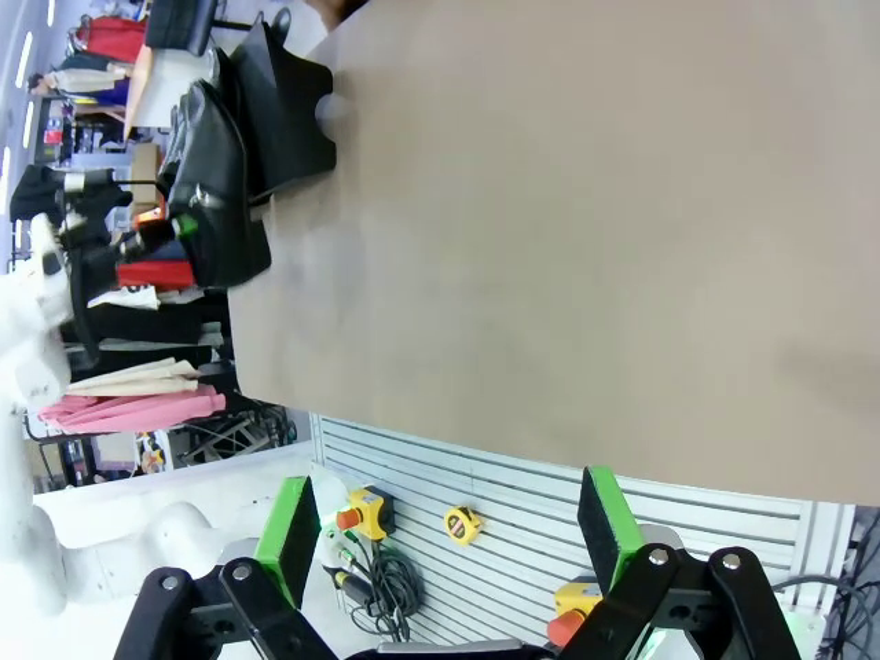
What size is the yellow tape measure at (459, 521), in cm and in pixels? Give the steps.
True size ≈ 6.2 cm
Endpoints: (448, 510), (476, 538)
Size in pixels = √((476 - 448)² + (538 - 510)²) = 40 px
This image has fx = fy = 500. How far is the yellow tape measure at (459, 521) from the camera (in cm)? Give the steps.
Distance = focal length · true size / size in pixels = 500 · 6.2 / 40 = 77.5 cm
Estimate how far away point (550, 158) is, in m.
0.417
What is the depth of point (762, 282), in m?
0.298
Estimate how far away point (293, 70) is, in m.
0.614
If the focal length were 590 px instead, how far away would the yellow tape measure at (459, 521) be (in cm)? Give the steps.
Distance = focal length · true size / size in pixels = 590 · 6.2 / 40 = 91.5 cm
